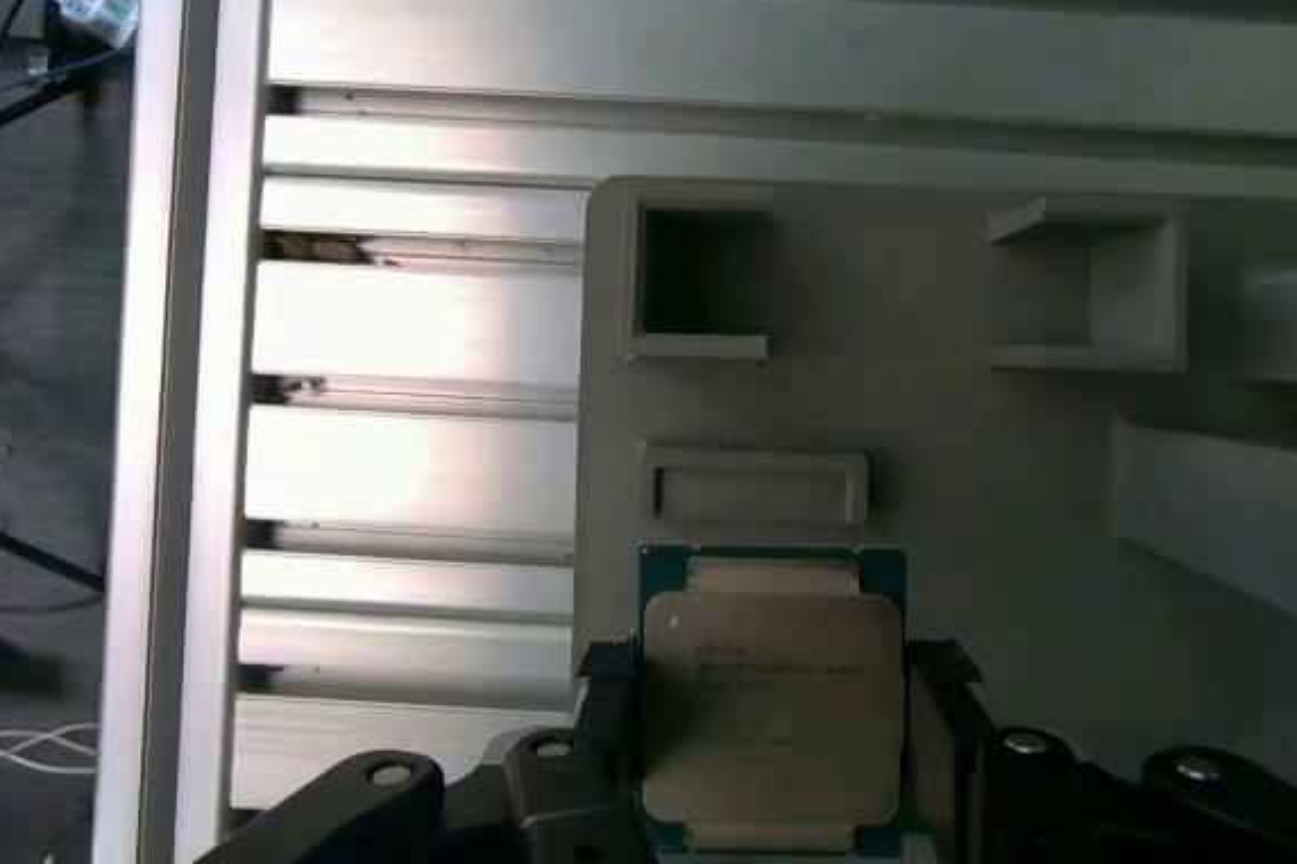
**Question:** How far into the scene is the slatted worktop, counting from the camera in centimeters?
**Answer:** Roughly 24.4 centimetres.

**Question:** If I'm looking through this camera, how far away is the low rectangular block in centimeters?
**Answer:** Roughly 22.5 centimetres.

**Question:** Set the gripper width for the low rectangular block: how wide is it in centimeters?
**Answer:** Roughly 1.9 centimetres.

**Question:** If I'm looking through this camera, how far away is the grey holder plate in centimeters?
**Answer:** Roughly 23.7 centimetres.

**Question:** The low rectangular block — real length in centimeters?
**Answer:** Roughly 5.6 centimetres.

